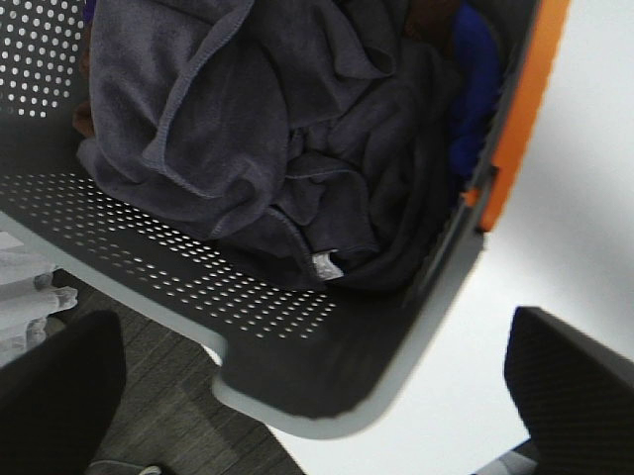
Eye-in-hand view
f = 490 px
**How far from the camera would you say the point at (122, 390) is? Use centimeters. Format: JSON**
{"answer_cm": 12.0}

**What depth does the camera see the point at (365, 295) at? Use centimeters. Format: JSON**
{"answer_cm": 36.8}

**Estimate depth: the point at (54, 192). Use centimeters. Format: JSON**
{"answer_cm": 36.2}

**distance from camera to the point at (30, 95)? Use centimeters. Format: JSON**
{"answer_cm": 40.6}

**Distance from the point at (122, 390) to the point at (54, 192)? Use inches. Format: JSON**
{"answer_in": 11.3}

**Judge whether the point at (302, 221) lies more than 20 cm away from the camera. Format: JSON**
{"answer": true}

